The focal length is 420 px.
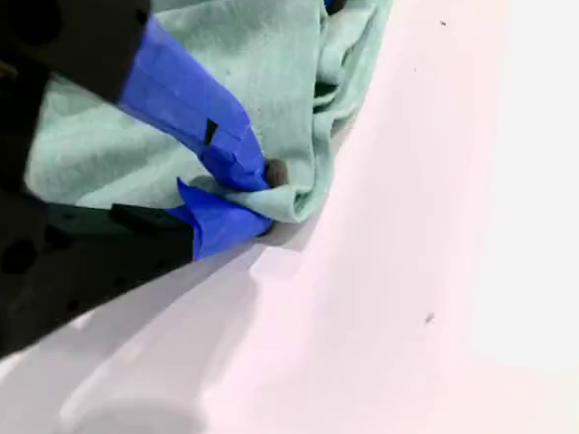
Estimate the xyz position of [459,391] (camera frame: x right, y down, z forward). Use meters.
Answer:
(0.044, 0.050, 0.110)

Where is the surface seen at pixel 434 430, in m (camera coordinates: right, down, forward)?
(0.037, 0.060, 0.108)

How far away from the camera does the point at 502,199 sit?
0.128m

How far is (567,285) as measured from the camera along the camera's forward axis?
0.366 feet

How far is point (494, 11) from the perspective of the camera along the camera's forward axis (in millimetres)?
162

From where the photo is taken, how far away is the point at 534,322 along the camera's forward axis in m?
0.110

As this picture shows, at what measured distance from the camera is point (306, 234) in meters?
0.144

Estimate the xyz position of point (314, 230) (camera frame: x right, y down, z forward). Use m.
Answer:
(0.008, 0.005, 0.144)

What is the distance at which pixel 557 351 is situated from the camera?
0.347ft

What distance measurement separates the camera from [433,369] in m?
0.114

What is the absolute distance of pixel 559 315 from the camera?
0.359ft

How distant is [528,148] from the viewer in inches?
5.22
